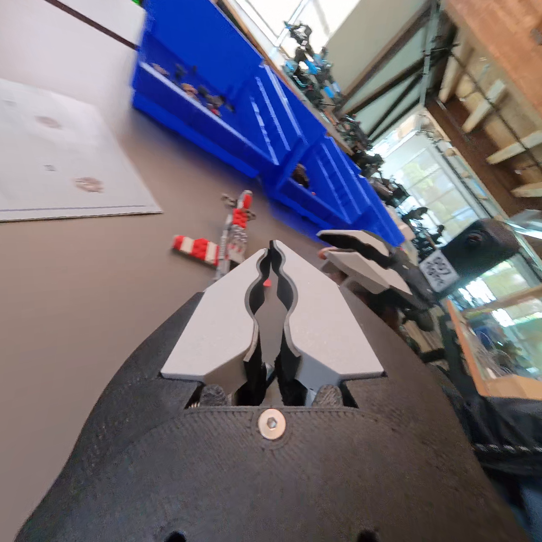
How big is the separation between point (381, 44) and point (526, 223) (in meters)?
4.706

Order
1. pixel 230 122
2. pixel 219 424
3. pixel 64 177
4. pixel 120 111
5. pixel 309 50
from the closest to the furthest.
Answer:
1. pixel 219 424
2. pixel 64 177
3. pixel 120 111
4. pixel 230 122
5. pixel 309 50

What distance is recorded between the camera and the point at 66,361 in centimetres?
12.1

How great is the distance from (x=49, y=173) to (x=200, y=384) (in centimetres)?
19.9

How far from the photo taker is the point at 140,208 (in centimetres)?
20.1

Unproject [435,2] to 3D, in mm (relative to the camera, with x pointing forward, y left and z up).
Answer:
(3516, -2543, 4153)

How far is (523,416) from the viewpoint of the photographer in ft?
0.969

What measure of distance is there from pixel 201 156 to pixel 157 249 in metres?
0.186

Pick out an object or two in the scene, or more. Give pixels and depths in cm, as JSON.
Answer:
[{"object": "blue bins", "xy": [223, 96], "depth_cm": 46.7}, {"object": "grey table", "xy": [73, 293], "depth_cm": 13.8}]

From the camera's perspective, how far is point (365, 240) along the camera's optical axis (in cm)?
22.3

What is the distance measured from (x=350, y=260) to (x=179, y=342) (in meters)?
0.150

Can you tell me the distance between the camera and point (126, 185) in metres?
0.204

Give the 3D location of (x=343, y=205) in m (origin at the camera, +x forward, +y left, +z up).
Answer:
(0.506, -0.162, 0.145)

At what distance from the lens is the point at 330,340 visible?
74 mm

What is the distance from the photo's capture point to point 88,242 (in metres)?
0.159

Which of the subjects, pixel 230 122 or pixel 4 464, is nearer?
pixel 4 464

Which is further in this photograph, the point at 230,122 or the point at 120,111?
the point at 230,122

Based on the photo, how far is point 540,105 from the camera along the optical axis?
317.0 cm
